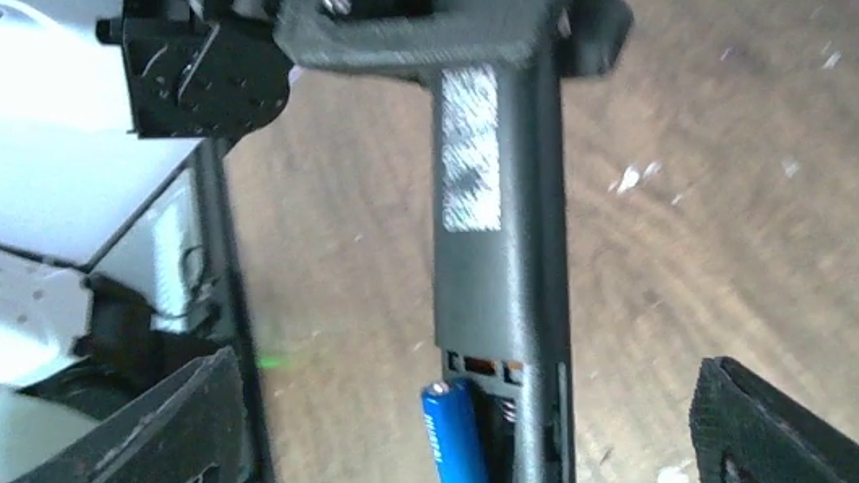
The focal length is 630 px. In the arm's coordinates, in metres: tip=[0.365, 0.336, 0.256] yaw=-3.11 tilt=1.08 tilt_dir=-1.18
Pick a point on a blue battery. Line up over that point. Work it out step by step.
Blue battery: at (451, 422)
Going straight down, the gripper lands at: (502, 399)
Error right in the picture ≈ -0.008 m
Error up in the picture ≈ -0.003 m
Picture right, in the arm's axes = (cos(yaw), sin(yaw)) = (cos(-3.11), sin(-3.11)) = (-1.000, -0.032)
Picture up, in the arm's axes = (-sin(yaw), cos(yaw)) = (0.032, -1.000)
Move = error right × picture right + error up × picture up = -0.008 × (-1.000, -0.032) + (-0.003) × (0.032, -1.000) = (0.008, 0.003) m
Target = tip + move = (0.365, 0.336) + (0.008, 0.003) = (0.373, 0.339) m
Length of the move = √(0.008² + 0.003²) = 0.009 m
Lined up before moving (within 0.02 m)? 0.009 < 0.02, so yes
